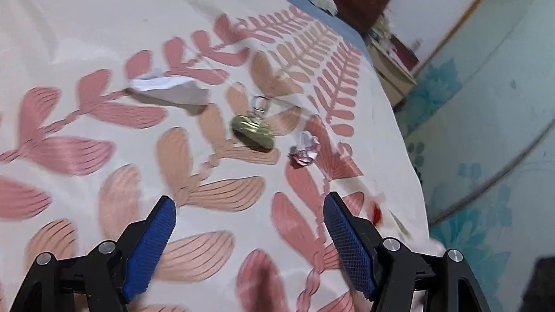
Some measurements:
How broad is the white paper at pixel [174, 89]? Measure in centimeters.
2.9
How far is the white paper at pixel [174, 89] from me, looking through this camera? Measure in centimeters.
24.3
